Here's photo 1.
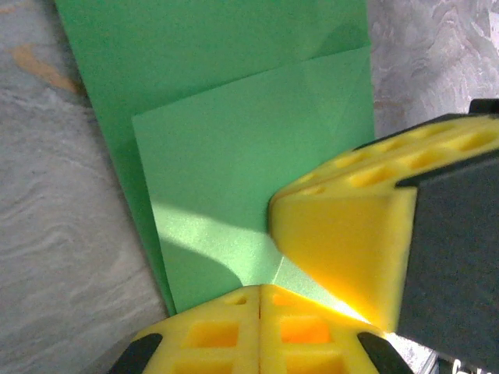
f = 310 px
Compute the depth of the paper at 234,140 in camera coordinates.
It's roughly 3.1 inches from the lens.
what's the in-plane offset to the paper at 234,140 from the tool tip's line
0.2 inches left and 1.9 inches up to line up with the paper at 234,140.
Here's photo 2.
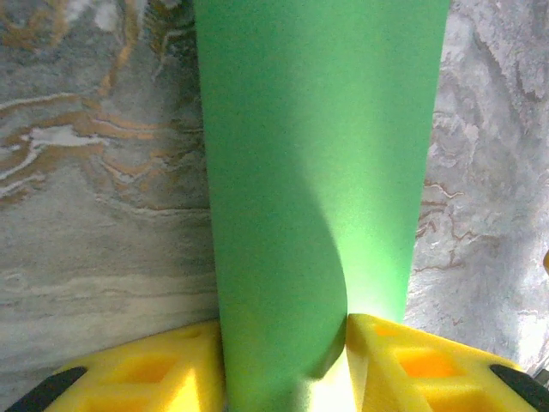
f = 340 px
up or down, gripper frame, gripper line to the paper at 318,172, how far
1.9 inches up in the tool frame.
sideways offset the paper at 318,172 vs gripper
Just about 0.3 inches right.
